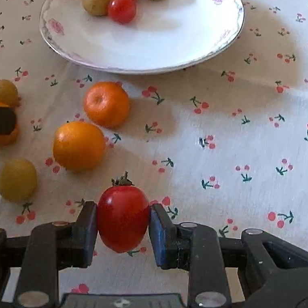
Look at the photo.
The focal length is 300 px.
hey which is further back, the red tomato at column 123, row 218 or the brown fruit at column 16, row 181
=> the brown fruit
I want to know how far the counter at column 301, row 110 is from the camera.
=> 21.5 centimetres
Not the length, the width: how wide is the red tomato at column 123, row 218?
=> 2.7 centimetres
What's the distance between the red tomato at column 123, row 218 and the counter at column 301, row 110?
=> 17.8 centimetres
